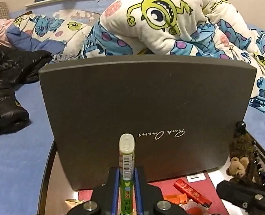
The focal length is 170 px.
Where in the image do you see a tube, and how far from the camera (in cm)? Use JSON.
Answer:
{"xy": [126, 163], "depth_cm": 9.6}

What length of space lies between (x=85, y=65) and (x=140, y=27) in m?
0.412

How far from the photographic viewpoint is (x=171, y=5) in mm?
511

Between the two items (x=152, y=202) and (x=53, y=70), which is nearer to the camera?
(x=152, y=202)

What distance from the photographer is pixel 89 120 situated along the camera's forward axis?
21.1cm

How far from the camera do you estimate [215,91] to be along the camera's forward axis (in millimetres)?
223

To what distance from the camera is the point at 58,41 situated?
1021 millimetres

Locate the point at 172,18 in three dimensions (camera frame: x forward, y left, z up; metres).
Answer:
(0.529, -0.139, 0.311)

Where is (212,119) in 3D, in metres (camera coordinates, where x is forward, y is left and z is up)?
(0.245, -0.123, -0.015)

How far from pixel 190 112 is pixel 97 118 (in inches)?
4.96

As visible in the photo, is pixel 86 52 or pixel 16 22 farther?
pixel 16 22

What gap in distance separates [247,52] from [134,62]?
783 millimetres

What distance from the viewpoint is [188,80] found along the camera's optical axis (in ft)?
0.685

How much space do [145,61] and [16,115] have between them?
386 millimetres

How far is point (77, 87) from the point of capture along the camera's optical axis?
0.622ft

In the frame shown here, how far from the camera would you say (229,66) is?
0.208m

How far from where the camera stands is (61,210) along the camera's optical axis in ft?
0.610

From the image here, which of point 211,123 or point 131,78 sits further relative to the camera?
point 211,123
